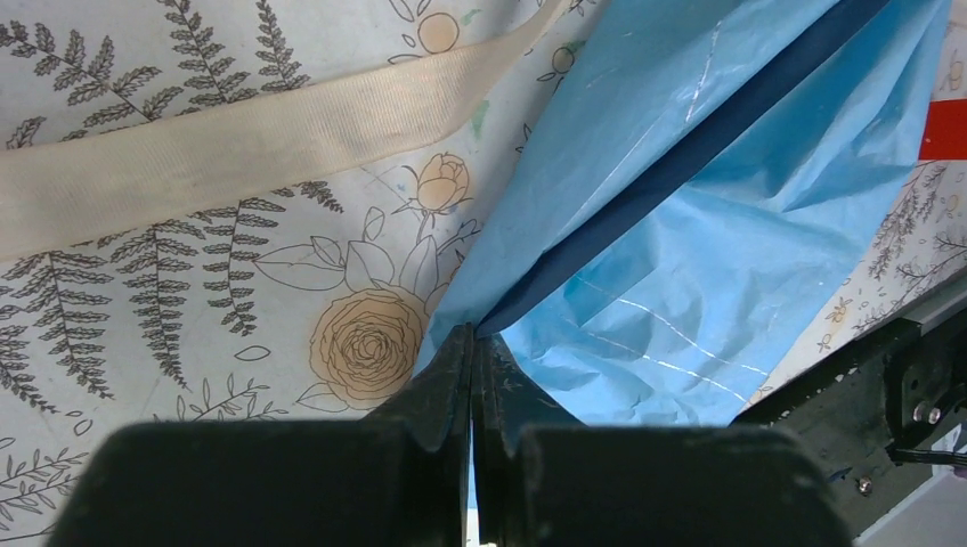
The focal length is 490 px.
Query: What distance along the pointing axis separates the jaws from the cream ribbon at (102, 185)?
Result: Approx. 1.5 centimeters
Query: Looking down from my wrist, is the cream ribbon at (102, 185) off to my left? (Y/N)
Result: Y
